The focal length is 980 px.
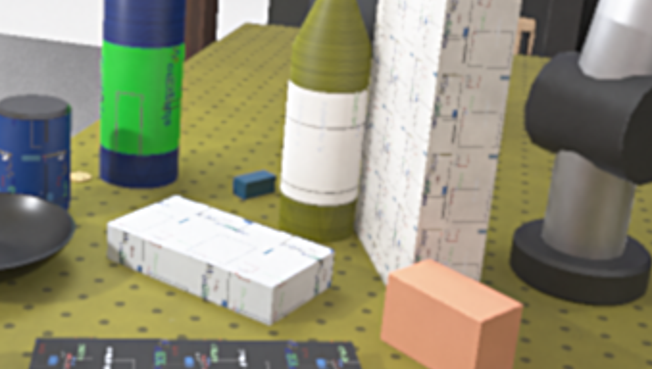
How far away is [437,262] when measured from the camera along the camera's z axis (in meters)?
0.814

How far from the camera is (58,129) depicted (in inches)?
36.16

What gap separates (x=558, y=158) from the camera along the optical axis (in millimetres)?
899

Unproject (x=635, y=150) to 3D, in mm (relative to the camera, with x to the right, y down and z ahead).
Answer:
(258, -29, 842)

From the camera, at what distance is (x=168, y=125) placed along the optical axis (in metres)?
1.037

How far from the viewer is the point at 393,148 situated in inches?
34.17

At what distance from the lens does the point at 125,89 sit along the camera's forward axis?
1.007 metres

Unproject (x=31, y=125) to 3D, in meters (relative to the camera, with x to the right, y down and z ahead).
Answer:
(-0.275, -0.055, 0.901)

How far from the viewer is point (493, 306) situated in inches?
29.07

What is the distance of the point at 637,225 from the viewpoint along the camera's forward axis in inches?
42.69

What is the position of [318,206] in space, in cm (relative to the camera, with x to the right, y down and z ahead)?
(-0.8, 2.1, 94.7)

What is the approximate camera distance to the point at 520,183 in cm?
117.8
